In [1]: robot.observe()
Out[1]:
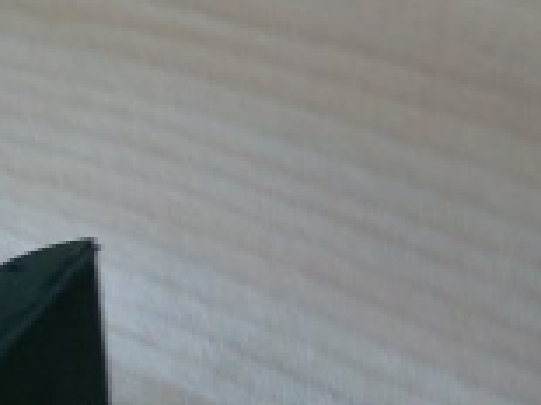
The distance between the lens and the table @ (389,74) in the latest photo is 12.3 cm.
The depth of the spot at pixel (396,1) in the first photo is 12.8 cm.
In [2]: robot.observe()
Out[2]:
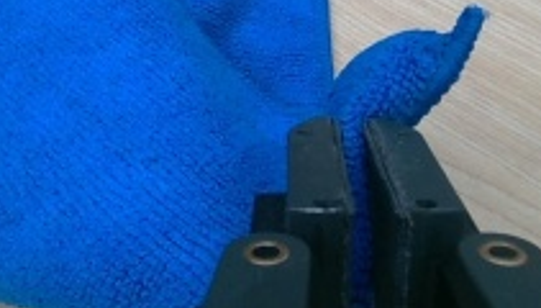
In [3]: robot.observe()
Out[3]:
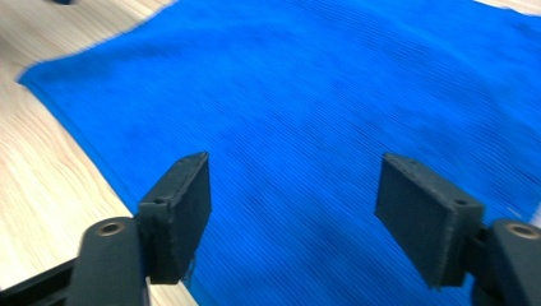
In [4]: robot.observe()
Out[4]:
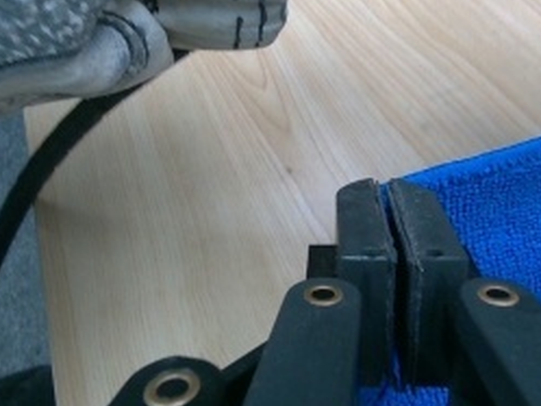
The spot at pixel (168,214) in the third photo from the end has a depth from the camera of 12.4 cm.
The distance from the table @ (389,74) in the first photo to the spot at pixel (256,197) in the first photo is 3.0 cm.
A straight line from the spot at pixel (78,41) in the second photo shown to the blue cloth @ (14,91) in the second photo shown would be 2.3 cm long.
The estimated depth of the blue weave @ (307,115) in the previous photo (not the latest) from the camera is 17.2 cm.
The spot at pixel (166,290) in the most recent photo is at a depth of 20.7 cm.
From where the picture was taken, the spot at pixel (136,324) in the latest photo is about 19.9 cm away.
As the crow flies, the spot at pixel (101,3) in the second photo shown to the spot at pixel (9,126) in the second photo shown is 4.9 cm.
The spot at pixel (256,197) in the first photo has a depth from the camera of 11.9 cm.
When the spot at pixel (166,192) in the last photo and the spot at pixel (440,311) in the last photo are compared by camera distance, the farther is the spot at pixel (166,192) in the last photo.
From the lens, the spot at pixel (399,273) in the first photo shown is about 11.2 cm away.
